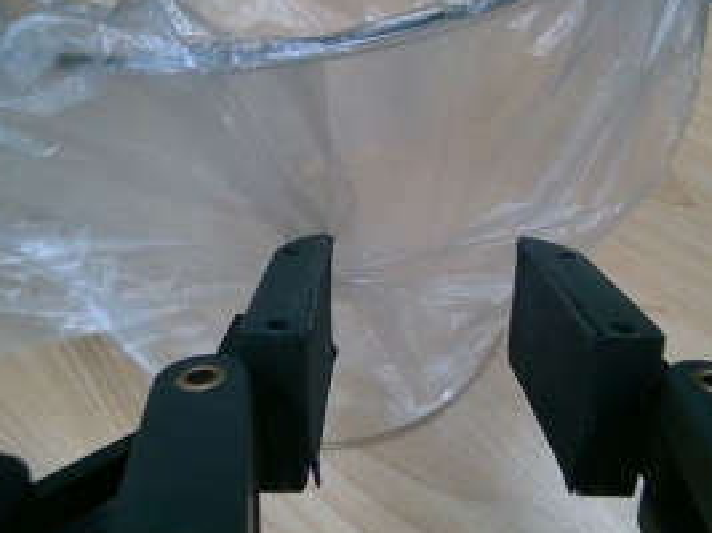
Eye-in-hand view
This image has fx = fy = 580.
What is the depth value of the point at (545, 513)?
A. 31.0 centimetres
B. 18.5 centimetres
B
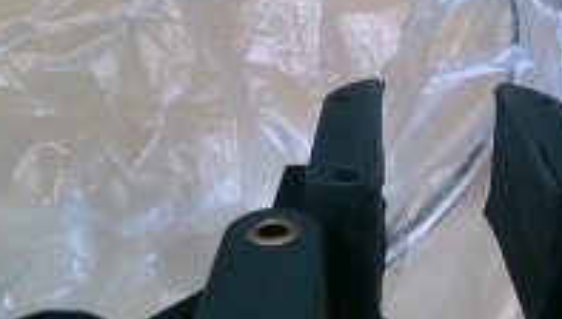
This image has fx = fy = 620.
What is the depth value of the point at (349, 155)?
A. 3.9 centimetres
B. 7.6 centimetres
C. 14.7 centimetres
B
